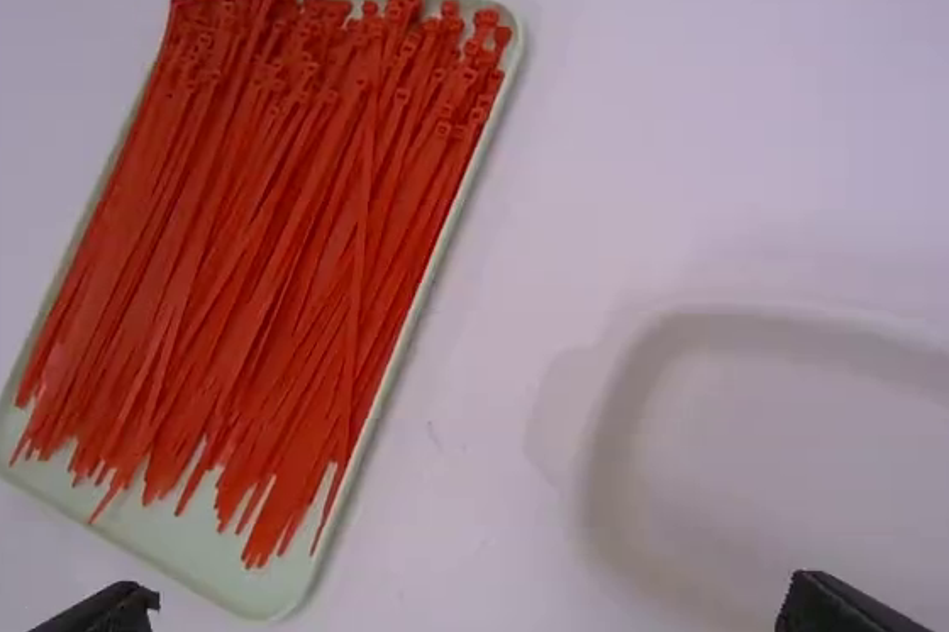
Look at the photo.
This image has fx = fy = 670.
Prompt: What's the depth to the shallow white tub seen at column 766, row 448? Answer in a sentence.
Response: The depth is 11.7 inches.

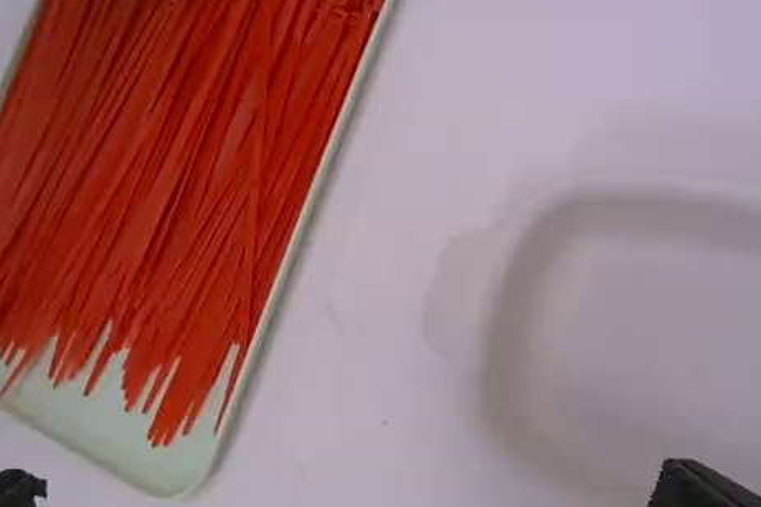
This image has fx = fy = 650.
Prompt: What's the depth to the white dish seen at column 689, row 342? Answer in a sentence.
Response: The depth is 11.3 inches.

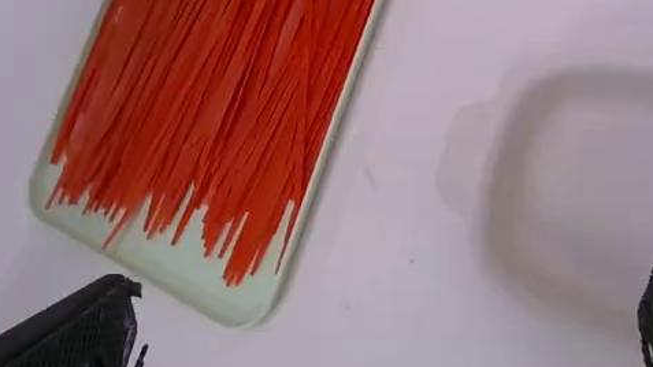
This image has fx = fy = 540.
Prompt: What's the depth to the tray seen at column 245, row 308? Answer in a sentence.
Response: The depth is 14.4 inches.

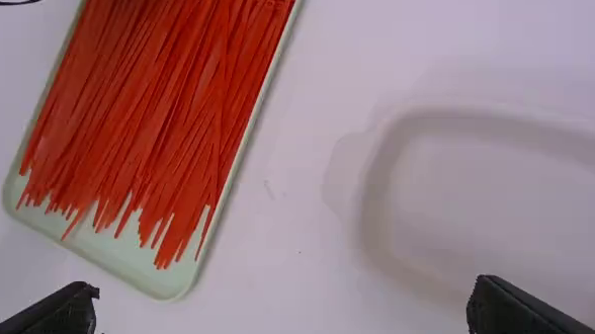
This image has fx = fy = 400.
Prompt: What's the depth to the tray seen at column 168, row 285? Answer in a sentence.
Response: The depth is 14.1 inches.

